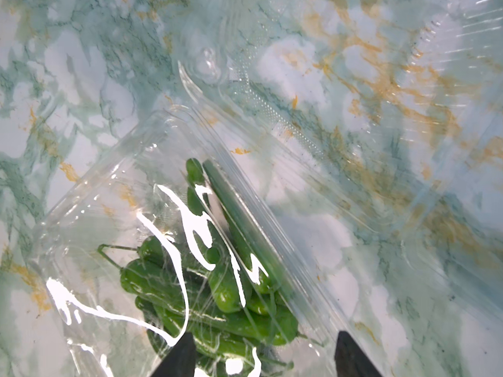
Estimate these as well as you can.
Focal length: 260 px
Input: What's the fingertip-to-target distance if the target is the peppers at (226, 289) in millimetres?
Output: approx 55 mm
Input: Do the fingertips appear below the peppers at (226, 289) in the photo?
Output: yes
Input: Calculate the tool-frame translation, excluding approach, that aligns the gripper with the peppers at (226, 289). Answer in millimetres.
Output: 17 mm to the left and 21 mm down
